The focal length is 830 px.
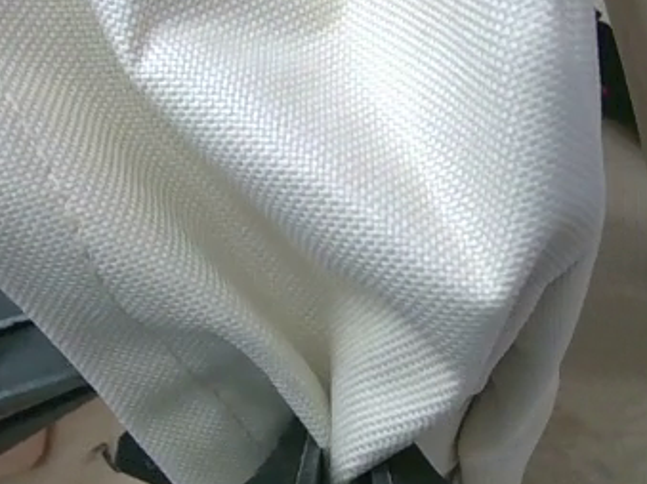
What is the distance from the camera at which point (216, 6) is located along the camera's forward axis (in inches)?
4.59

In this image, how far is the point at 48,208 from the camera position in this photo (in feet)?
0.380

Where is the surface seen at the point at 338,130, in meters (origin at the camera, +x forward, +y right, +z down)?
(0.113, 0.002, -0.015)

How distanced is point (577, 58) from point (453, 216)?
0.086 feet

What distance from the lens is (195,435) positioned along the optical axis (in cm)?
13.6

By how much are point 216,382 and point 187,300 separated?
18 mm

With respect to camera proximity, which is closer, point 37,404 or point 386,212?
point 386,212

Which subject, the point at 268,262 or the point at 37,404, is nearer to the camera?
the point at 268,262

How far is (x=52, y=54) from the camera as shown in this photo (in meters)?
0.114

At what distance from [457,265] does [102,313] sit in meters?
0.053

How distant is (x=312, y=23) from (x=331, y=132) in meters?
0.019

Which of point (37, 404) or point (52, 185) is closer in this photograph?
point (52, 185)

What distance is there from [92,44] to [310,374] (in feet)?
0.185

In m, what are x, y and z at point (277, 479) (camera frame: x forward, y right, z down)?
(0.104, -0.006, 0.029)

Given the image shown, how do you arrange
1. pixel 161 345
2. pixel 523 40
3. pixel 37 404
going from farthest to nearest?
1. pixel 37 404
2. pixel 161 345
3. pixel 523 40

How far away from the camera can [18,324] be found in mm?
235

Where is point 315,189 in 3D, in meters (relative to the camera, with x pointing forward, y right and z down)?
(0.109, -0.001, -0.007)

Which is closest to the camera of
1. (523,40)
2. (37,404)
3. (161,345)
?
(523,40)

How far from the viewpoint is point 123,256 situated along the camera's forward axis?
11.8 centimetres

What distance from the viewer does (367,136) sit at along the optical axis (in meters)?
0.114

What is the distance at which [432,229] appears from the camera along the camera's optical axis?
108 mm

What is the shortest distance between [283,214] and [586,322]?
1.077ft

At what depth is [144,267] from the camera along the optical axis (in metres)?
0.119
